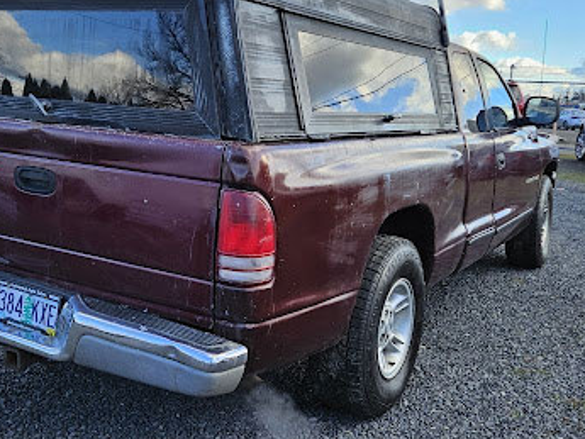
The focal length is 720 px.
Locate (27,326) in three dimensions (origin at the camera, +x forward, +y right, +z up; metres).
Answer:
(2.71, -1.01, -0.41)

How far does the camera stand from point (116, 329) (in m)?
2.43

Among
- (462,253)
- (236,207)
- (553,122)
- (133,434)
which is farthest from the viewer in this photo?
(553,122)

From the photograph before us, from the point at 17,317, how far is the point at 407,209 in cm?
181

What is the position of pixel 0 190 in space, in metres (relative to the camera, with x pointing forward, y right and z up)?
(2.80, -1.15, 0.11)

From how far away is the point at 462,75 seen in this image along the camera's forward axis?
4579mm

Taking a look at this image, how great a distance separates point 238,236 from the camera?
2.36 meters

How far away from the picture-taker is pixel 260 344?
2.50 meters

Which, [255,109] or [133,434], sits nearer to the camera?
[255,109]

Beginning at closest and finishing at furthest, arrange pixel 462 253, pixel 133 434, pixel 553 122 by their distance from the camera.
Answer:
1. pixel 133 434
2. pixel 462 253
3. pixel 553 122

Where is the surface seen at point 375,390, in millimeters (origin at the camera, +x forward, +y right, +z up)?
(3142, 353, -734)

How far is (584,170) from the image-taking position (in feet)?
47.2

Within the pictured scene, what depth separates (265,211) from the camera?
239cm

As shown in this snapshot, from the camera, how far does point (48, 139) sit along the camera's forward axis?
2.66 metres

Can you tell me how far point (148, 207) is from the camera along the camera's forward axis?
8.11 ft

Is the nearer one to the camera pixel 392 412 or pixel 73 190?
pixel 73 190

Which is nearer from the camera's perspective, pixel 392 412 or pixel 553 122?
pixel 392 412

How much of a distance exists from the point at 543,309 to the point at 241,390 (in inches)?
104

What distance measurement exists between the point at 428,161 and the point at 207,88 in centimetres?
145

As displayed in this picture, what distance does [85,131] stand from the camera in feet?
8.54

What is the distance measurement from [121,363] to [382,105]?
179 cm

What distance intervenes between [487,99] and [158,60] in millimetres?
3059

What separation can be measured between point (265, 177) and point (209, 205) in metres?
0.21
